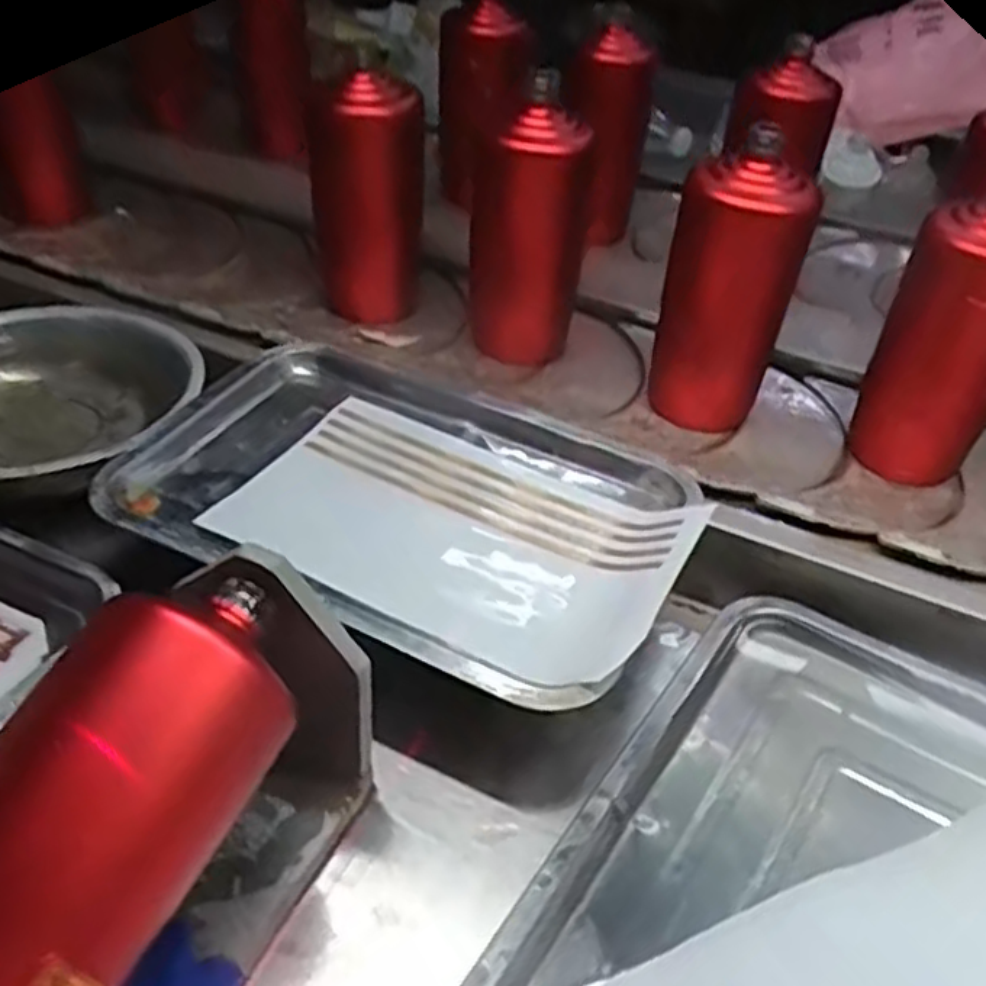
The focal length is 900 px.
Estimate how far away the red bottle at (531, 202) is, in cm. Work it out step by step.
Edge pixels: (545, 74), (520, 366)
Real span ≈ 21.6 cm
Span in the image = √((545 − 520)² + (366 − 74)²) = 293 px
Depth = focal length × real span ÷ span in the image = 900 × 21.6 ÷ 293 = 66.3 cm
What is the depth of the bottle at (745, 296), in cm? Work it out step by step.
Edge pixels: (775, 123), (674, 425)
Real span ≈ 21.8 cm
Span in the image = √((775 − 674)² + (425 − 123)²) = 318 px
Depth = focal length × real span ÷ span in the image = 900 × 21.8 ÷ 318 = 61.7 cm
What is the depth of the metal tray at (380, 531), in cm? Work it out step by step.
Edge pixels: (182, 409), (656, 622)
Real span ≈ 30.1 cm
Span in the image = √((656 − 182)² + (622 − 409)²) = 520 px
Depth = focal length × real span ÷ span in the image = 900 × 30.1 ÷ 520 = 52.1 cm
